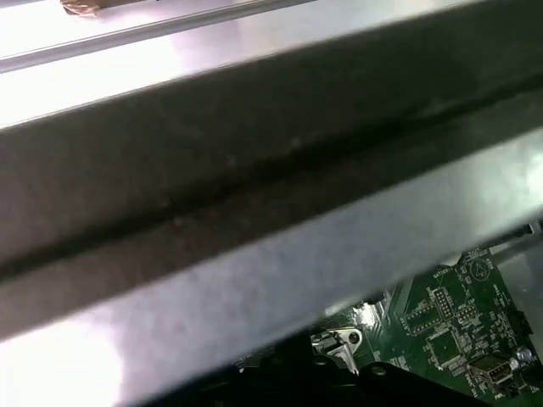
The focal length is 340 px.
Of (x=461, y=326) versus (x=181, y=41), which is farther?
(x=181, y=41)

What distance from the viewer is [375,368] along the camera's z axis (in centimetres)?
10.5

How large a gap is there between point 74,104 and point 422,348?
233mm

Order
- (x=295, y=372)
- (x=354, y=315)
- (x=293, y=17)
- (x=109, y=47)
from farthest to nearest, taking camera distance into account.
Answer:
(x=293, y=17), (x=109, y=47), (x=354, y=315), (x=295, y=372)

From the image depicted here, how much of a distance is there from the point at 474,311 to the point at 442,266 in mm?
33

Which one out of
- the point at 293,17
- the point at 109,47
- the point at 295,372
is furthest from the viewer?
the point at 293,17

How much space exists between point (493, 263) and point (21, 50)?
0.295 metres

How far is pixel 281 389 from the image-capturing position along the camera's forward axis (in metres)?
0.094

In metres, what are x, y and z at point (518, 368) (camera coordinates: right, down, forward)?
(0.137, 0.089, 0.183)

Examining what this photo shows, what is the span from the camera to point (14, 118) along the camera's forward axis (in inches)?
7.19

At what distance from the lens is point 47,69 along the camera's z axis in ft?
0.623

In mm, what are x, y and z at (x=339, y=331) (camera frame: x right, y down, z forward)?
(35, 63, 169)

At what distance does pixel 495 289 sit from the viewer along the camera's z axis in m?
0.189

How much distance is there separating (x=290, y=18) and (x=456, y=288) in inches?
7.67

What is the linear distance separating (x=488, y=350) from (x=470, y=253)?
0.174 feet

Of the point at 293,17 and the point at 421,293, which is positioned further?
the point at 293,17

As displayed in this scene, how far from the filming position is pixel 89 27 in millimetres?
197

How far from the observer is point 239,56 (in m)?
0.210

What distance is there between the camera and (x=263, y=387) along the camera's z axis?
9.5 centimetres

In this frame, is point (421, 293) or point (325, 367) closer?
point (325, 367)

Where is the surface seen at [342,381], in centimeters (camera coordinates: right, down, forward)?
(2.2, 5.2, 10.0)

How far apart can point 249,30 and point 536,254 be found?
0.232 metres

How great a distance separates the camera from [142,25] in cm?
20.2
